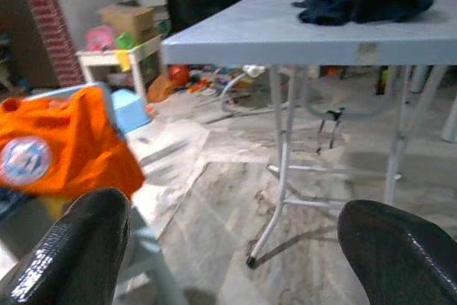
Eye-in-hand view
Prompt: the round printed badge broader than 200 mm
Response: no

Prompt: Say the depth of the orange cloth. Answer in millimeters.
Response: Roughly 560 mm.

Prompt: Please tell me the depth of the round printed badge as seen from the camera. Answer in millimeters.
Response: Its depth is about 528 mm.

